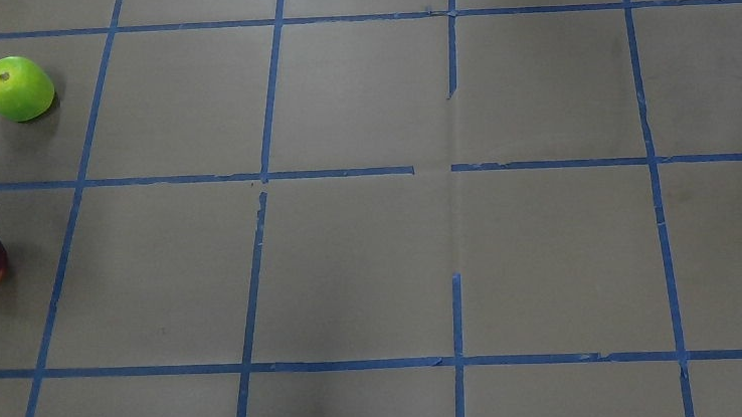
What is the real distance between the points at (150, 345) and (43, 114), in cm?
36.9
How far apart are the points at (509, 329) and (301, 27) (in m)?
0.51
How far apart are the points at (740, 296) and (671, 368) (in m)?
0.12
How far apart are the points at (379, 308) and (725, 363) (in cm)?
38.9
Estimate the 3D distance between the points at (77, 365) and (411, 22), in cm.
60.0
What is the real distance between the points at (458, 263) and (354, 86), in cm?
28.5
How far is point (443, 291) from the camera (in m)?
0.82
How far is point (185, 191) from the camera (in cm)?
89.6
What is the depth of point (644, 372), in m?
0.77
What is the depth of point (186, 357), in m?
0.80
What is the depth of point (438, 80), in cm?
93.9
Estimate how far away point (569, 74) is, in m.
0.94
